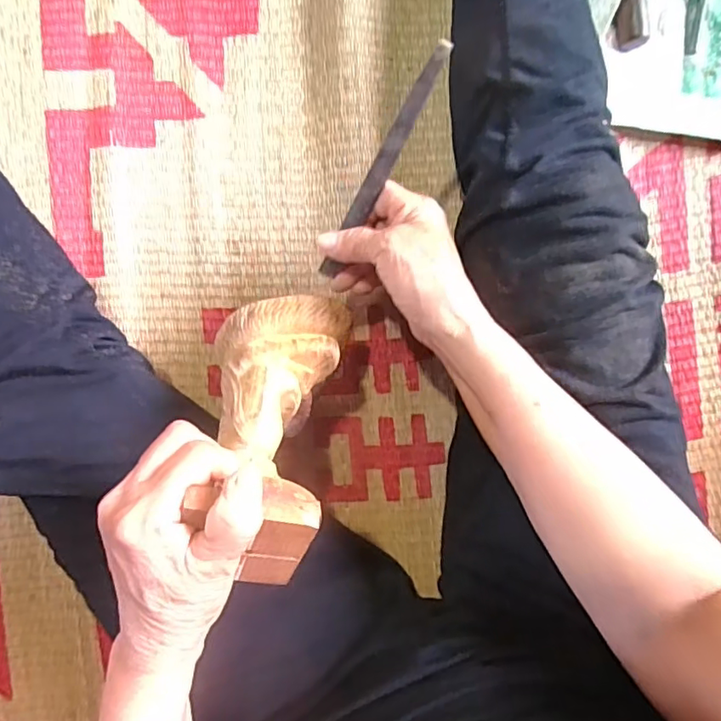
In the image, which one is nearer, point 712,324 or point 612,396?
point 612,396

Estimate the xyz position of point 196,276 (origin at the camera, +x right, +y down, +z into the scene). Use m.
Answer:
(-0.138, -0.071, 0.466)

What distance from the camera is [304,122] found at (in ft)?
1.490

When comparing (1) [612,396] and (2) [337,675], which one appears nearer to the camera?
(1) [612,396]

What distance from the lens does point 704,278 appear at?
0.447m

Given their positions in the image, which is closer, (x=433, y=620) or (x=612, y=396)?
(x=612, y=396)

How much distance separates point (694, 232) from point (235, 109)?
1.274 ft

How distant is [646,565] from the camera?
283 millimetres

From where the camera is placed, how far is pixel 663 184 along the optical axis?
44.2 centimetres

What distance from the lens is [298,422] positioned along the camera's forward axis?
1.356ft

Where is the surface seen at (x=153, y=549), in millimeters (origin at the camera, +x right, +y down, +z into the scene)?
(-96, 88, 256)

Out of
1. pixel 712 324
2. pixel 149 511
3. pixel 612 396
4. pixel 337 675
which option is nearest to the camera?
pixel 149 511

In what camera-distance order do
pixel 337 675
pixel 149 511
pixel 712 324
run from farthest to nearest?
pixel 712 324, pixel 337 675, pixel 149 511

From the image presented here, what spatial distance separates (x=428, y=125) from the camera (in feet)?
1.478

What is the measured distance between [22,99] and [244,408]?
0.348 metres

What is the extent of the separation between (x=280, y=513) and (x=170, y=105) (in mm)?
362

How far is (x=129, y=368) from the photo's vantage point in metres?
0.399

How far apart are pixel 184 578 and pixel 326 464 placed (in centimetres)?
21.6

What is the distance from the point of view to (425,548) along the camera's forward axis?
0.464 m

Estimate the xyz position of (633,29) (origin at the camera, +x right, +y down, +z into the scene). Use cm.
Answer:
(20.8, -25.2, 42.0)

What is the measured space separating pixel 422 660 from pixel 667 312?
0.329m

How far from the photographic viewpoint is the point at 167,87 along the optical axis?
1.499 ft

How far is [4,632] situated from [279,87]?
0.528m
